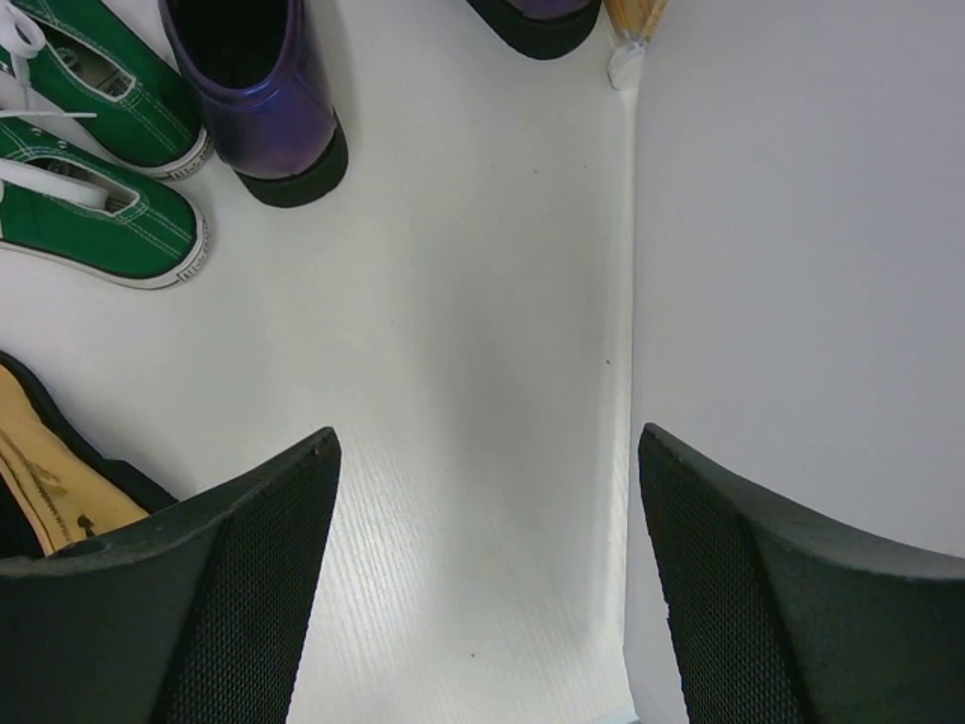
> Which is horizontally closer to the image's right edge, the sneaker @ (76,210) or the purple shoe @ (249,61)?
The purple shoe
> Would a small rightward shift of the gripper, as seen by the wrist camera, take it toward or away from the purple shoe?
Away from
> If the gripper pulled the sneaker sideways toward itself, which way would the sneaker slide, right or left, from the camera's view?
Right
